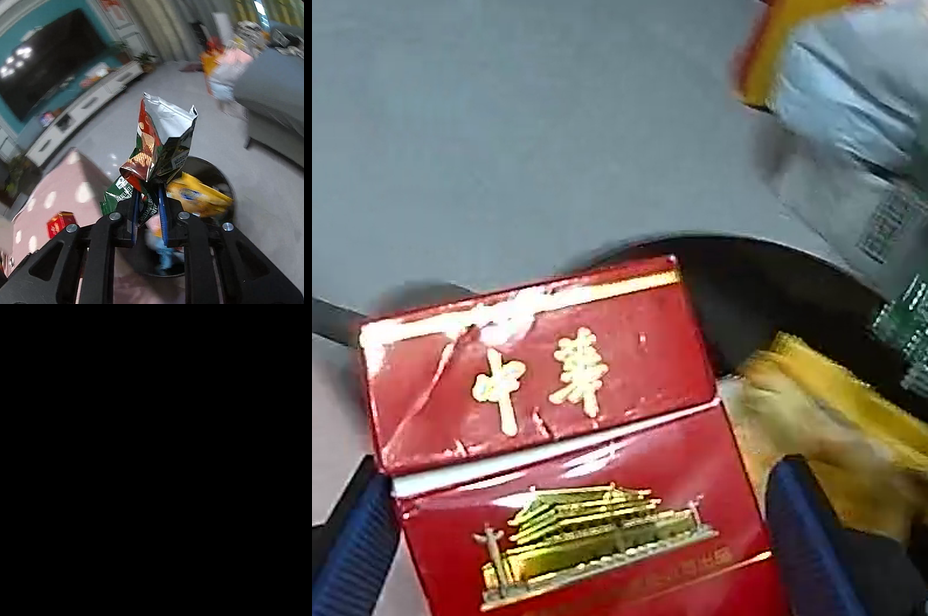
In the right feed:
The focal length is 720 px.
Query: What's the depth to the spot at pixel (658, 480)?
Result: Roughly 10.9 cm.
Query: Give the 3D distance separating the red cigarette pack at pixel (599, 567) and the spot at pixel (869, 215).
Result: That's roughly 94.9 cm.
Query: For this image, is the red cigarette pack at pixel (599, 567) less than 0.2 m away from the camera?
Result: Yes
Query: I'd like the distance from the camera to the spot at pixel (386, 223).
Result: I'd estimate 84.8 cm.
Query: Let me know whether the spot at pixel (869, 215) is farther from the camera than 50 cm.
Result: Yes
